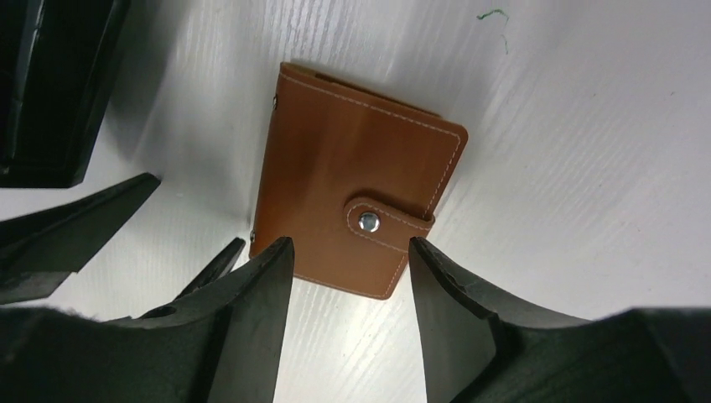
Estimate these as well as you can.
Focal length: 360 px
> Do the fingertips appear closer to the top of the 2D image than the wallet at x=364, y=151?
No.
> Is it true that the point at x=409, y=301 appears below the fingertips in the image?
Yes.
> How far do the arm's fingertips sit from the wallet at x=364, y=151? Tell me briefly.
Measured at the fingertips, my distance to the wallet at x=364, y=151 is 3.9 centimetres.
